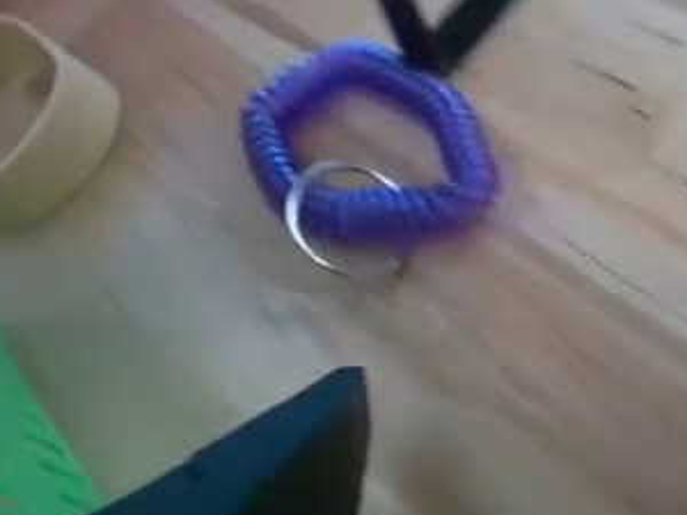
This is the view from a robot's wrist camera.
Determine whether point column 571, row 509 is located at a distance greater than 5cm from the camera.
yes
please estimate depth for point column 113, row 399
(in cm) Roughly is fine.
approx. 15cm
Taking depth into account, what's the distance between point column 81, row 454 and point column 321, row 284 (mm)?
approx. 52mm
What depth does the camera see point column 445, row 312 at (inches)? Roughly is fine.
approx. 5in
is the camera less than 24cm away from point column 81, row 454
yes
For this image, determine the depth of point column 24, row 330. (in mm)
approx. 164mm
